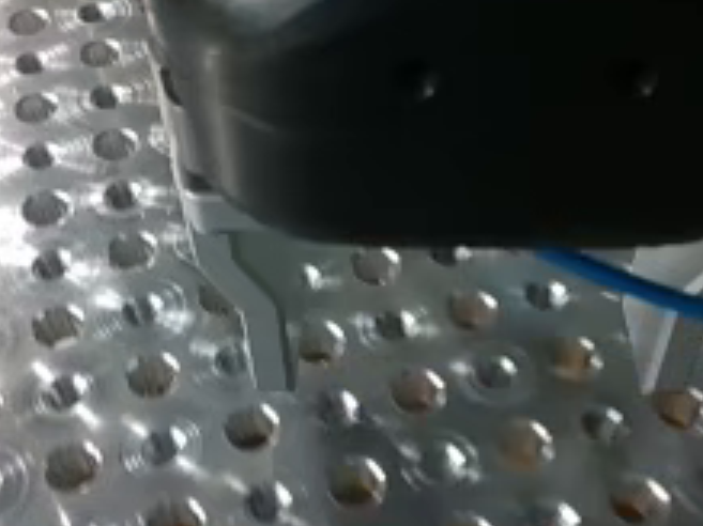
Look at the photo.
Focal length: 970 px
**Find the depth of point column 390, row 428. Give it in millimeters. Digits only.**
160

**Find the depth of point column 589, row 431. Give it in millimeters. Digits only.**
160

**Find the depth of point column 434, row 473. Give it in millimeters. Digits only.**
155

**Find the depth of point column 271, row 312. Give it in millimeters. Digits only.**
138

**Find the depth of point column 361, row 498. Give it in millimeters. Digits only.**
154

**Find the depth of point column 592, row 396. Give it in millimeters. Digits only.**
164

